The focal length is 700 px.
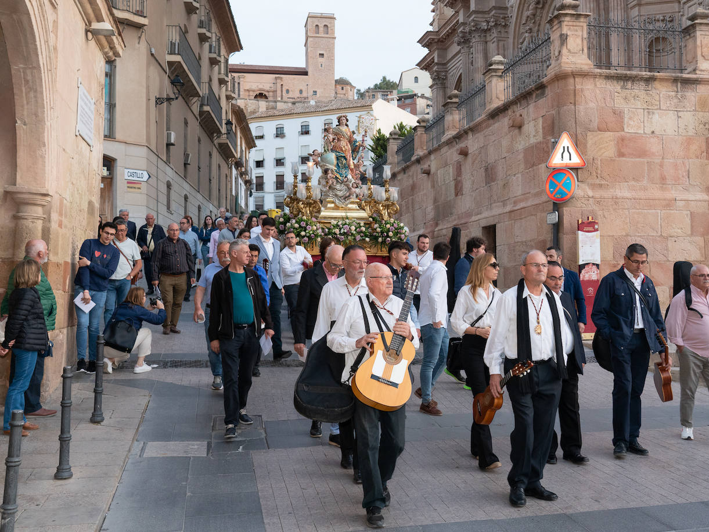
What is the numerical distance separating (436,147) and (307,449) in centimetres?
1494

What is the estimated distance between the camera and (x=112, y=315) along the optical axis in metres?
9.56

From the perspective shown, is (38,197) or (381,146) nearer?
(38,197)

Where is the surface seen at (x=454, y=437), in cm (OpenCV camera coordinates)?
(97, 166, 681)

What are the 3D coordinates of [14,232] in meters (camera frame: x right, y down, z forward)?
(-3.71, -0.36, 7.79)

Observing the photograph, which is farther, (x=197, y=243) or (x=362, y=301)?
(x=197, y=243)

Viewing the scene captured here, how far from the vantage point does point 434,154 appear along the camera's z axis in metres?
20.6

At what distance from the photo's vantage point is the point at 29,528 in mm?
4293

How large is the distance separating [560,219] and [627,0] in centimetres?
1210

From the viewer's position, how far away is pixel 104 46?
1024 centimetres

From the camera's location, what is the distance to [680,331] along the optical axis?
6918 mm

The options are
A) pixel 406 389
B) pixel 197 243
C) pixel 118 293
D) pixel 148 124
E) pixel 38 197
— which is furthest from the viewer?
pixel 148 124

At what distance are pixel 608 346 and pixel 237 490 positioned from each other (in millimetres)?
3548

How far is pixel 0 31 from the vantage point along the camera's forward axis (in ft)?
25.9

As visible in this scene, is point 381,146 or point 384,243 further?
point 381,146

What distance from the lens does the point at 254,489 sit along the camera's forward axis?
5.22 m

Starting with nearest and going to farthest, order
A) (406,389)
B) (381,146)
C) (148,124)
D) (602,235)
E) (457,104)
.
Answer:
(406,389) < (602,235) < (457,104) < (148,124) < (381,146)

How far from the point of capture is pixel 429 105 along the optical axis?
5971 centimetres

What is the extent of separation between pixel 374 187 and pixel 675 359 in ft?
25.0

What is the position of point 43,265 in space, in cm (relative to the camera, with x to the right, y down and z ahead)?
(-337, -1, 773)

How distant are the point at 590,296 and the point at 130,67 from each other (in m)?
16.7

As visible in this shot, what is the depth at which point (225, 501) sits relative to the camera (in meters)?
4.95

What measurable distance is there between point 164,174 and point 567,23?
55.0 ft
